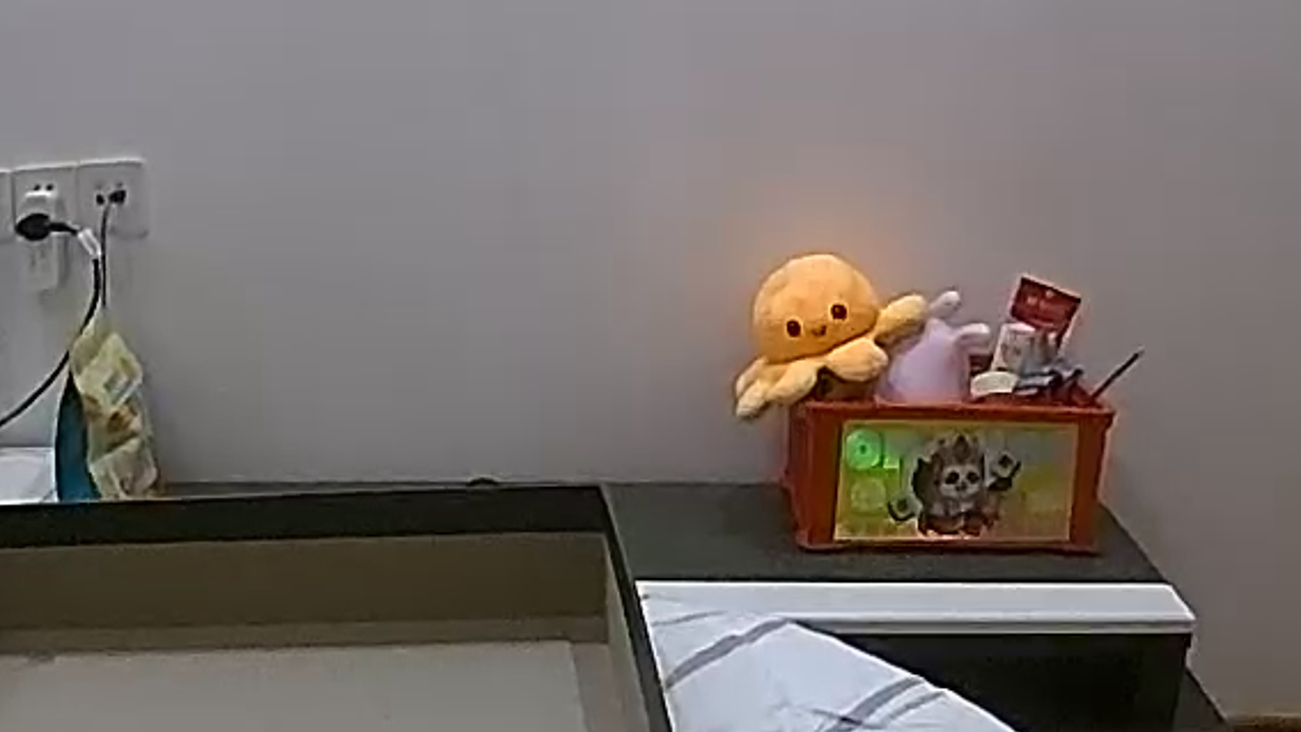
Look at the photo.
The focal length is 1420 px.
Along the camera's viewing axis, the box at column 875, row 469 is 1.4 meters out.
